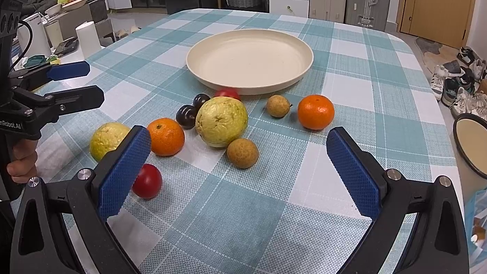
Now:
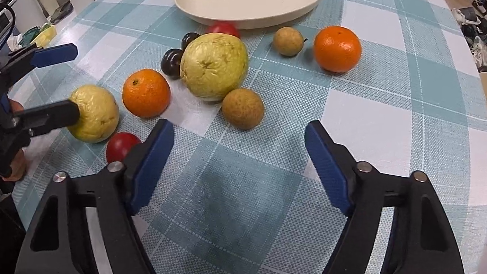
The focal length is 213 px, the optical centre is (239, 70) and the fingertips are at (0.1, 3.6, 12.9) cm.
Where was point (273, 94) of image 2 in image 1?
[264, 145]
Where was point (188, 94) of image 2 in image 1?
[198, 141]
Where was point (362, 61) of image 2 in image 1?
[335, 121]
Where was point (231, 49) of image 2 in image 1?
[237, 109]
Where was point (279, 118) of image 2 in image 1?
[268, 162]
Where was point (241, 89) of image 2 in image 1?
[242, 138]
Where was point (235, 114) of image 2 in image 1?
[237, 156]
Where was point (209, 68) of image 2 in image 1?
[220, 121]
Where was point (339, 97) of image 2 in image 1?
[316, 148]
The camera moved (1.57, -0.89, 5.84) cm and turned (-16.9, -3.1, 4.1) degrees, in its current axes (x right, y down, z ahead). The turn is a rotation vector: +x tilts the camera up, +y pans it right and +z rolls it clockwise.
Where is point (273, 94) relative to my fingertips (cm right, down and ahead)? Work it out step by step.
In image 1: (264, 145)
Lens distortion: too large to triangulate
Estimated depth ≈ 17.9 cm
Right of the camera = (x - centre x) × depth / focal length = (273 - 239) × 17.9 / 213 = 2.9 cm
Down from the camera = (y - centre y) × depth / focal length = (94 - 70) × 17.9 / 213 = 2.0 cm
Offset = (right, down, depth) - fingertips = (2.9, 2.0, 17.9) - (0.1, 3.6, 12.9) = (2.8, -1.6, 5.0) cm
Between the fingers? no
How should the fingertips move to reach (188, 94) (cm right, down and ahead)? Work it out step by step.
In image 1: (198, 141)
Lens distortion: small
With the camera's turn undone = (198, 141) rotated by (16.9, 3.1, -4.1) degrees = (214, 78)
Disparity in x = 214 - 188 = 26 px
Pixels from centre = 214 - 239 = -25 px
Depth = (focal length × move right - pixels from centre × move ahead) / disparity = (213 × 1.57 - (-25) × 5.84) / 26 = (334.41 - (-146)) / 26 = 480.41 / 26 = 18.5 cm
Right of the camera = (x - centre x) × depth / focal length = (188 - 239) × 18.5 / 213 = -4.4 cm
Down from the camera = (y - centre y) × depth / focal length = (94 - 70) × 18.5 / 213 = 2.1 cm
Offset = (right, down, depth) - fingertips = (-4.4, 2.1, 18.5) - (0.1, 3.6, 12.9) = (-4.5, -1.5, 5.6) cm
Between the fingers? no
